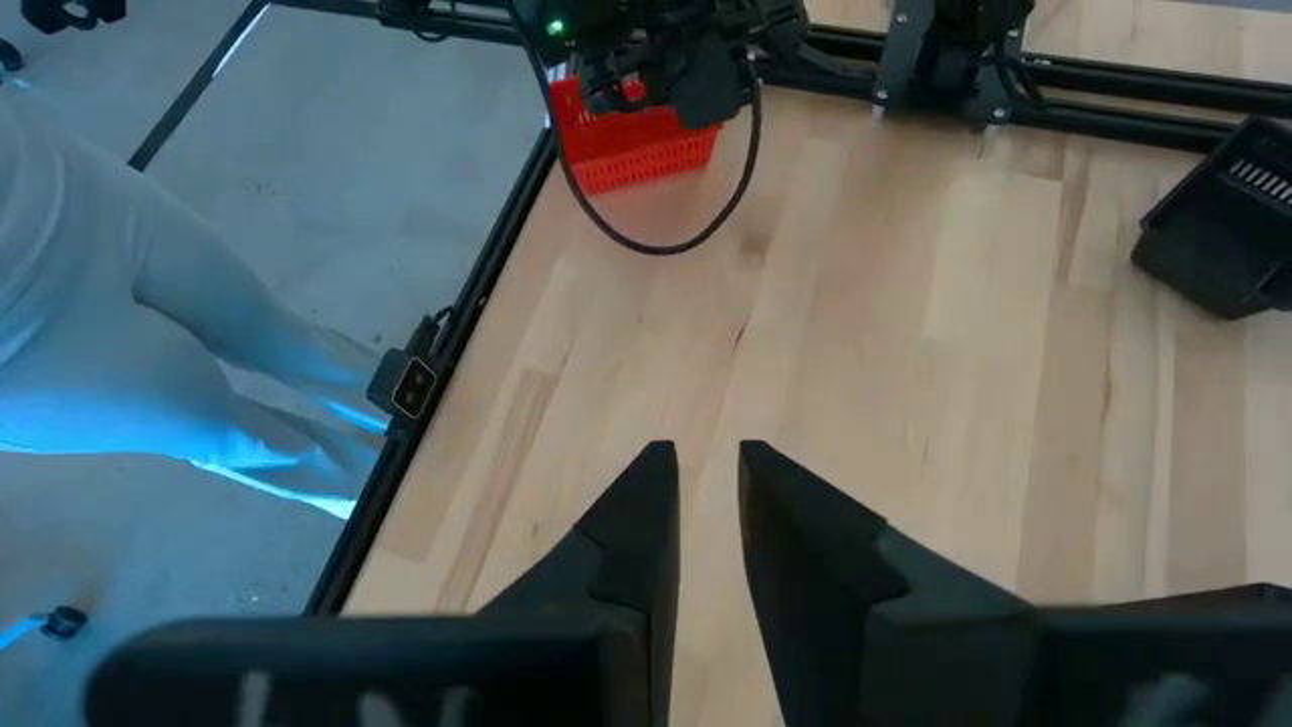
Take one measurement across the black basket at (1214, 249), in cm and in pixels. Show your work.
Physical size ≈ 13.4 cm
Edges: (1212, 154), (1212, 312)
Size in pixels = 312 - 154 = 158 px
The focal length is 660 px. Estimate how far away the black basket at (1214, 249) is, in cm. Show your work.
Distance = focal length × physical size / size in pixels = 660 × 13.4 / 158 = 56.0 cm
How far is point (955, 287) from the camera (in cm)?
56.8
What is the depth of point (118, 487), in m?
1.596
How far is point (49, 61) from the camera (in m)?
2.307
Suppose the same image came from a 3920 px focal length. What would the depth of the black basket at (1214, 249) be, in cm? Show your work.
Distance = focal length × physical size / size in pixels = 3920 × 13.4 / 158 = 332.5 cm
